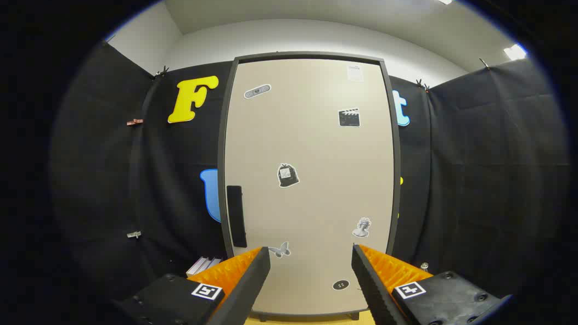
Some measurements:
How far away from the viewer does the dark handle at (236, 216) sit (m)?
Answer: 0.351
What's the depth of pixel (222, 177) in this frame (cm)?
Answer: 36.0
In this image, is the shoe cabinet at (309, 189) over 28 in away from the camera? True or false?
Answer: false
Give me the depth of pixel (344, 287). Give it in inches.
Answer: 13.1
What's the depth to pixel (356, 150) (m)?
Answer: 0.344
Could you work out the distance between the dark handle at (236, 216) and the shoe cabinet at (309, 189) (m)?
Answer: 0.166
